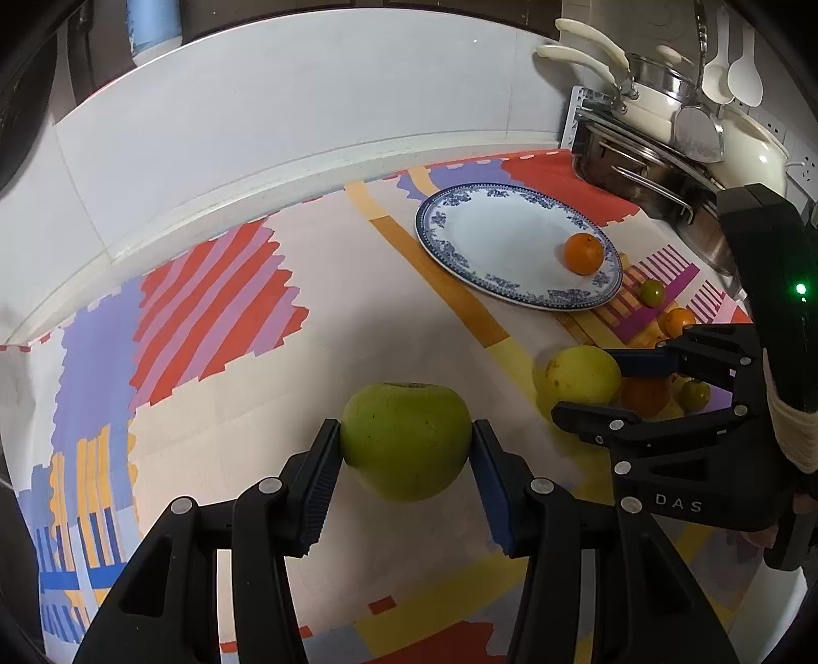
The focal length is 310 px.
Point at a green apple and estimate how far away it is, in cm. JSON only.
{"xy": [406, 440], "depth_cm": 9.2}
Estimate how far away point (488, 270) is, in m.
0.258
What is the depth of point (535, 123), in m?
0.398
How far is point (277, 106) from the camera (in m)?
0.243
